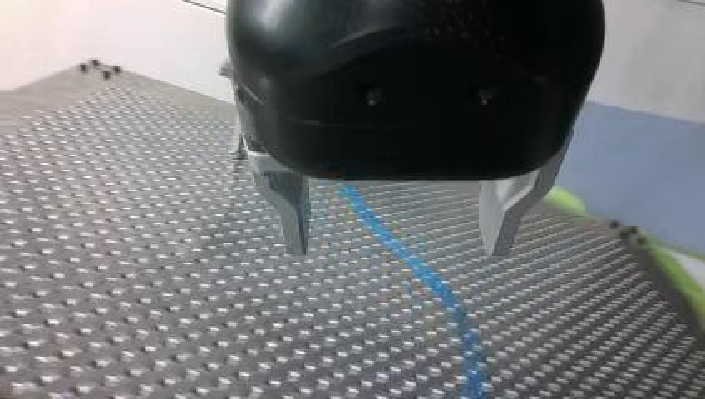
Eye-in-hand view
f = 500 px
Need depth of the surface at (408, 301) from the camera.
17 inches.
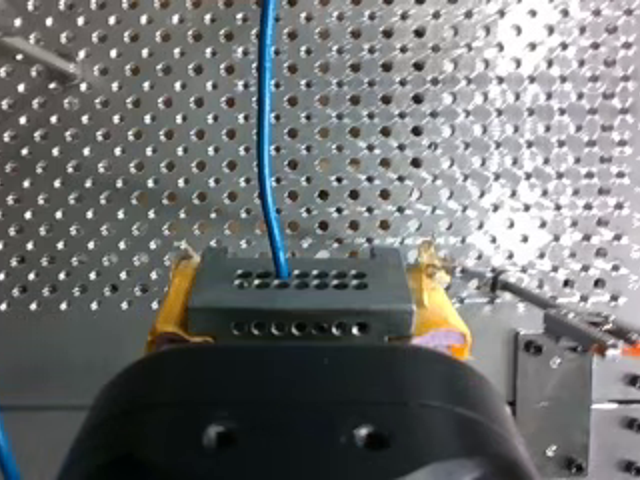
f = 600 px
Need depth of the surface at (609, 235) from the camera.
16 inches.
